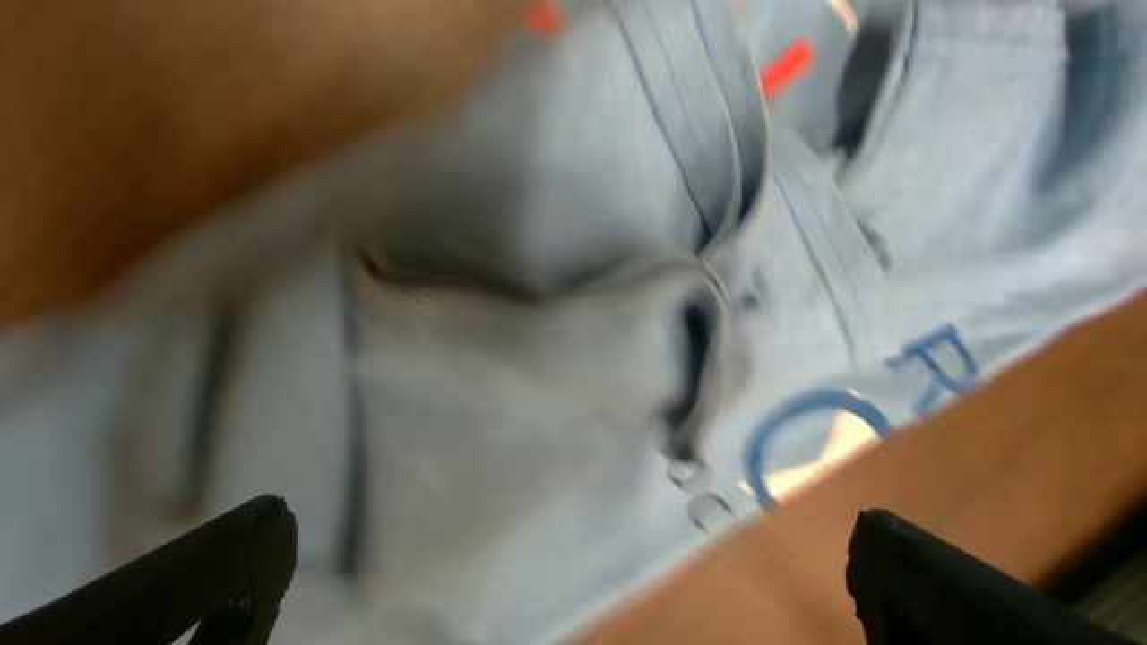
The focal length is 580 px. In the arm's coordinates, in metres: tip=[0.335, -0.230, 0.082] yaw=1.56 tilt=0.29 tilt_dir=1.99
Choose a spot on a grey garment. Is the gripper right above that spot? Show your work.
Grey garment: pixel (543, 513)
Where the gripper would land: (496, 341)
Error right in the picture ≈ 0.013 m
Error up in the picture ≈ -0.059 m
Picture right, in the arm's axes = (cos(yaw), sin(yaw)) = (cos(1.56), sin(1.56)) = (0.011, 1.000)
Picture up, in the arm's axes = (-sin(yaw), cos(yaw)) = (-1.000, 0.011)
Move = error right · picture right + error up · picture up = 0.013 · (0.011, 1.000) + (-0.059) · (-1.000, 0.011) = (0.059, 0.012) m
New position = tip + move = (0.335, -0.230) + (0.059, 0.012) = (0.394, -0.218) m
Distance to move = √(0.059² + 0.012²) = 0.060 m
Lined up (within 0.02 m)? 0.060 ≥ 0.02, so no
